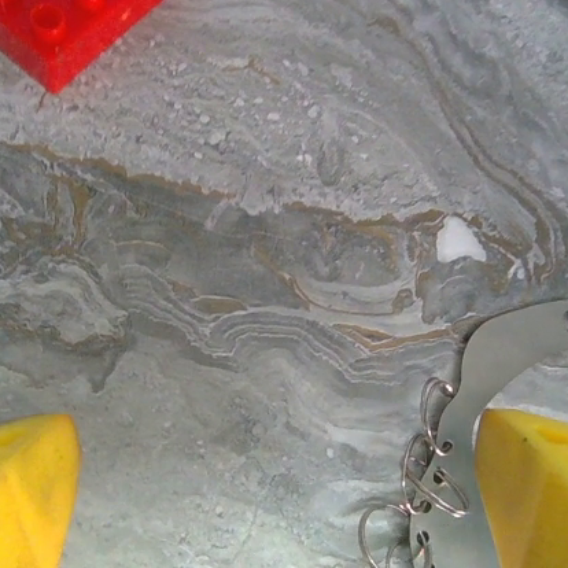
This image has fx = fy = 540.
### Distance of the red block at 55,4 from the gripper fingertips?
5.2 inches

